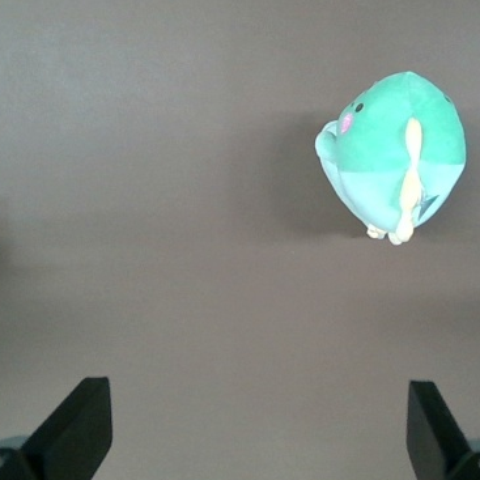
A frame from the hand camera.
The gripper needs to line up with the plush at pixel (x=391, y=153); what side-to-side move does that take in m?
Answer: Approximately 0.085 m to the right.
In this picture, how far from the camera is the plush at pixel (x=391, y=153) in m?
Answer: It's 0.386 m away.
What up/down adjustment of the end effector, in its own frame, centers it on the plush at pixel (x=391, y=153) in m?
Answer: It's 0.075 m up.
